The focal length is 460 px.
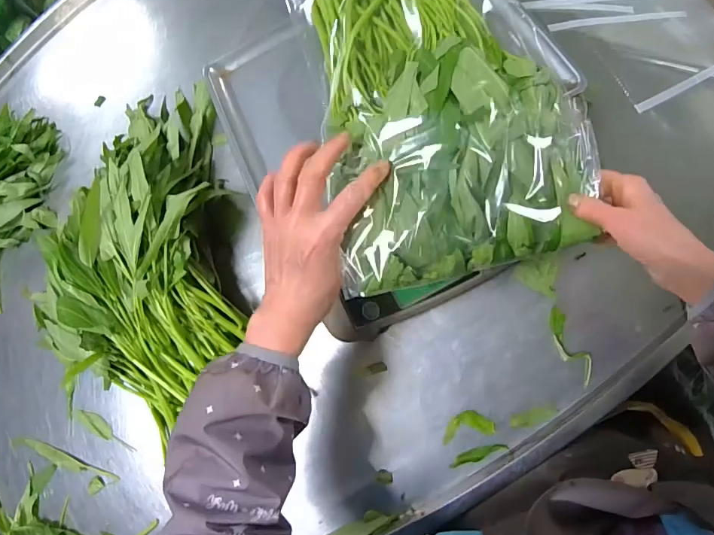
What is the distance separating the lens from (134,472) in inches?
20.02

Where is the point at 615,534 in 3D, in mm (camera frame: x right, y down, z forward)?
(155, 170, 219)

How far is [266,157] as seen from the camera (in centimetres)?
43.2

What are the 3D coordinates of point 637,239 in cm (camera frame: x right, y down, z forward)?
(20.1, -1.9, 28.8)

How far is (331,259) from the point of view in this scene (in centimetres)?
33.4

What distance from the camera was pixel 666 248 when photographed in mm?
269

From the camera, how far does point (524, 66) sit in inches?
14.01

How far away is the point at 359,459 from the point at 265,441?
7.71 inches

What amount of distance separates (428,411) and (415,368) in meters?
0.05

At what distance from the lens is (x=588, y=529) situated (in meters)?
0.22

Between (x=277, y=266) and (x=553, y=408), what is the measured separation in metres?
0.32

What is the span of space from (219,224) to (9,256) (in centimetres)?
42.2

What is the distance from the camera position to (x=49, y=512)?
1.719 feet

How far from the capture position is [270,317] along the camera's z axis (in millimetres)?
348

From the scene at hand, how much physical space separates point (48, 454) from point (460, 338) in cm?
61.1

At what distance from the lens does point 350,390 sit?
49.6 centimetres

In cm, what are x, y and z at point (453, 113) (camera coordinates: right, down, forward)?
(7.3, -12.0, 33.9)

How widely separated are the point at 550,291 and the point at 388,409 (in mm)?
216
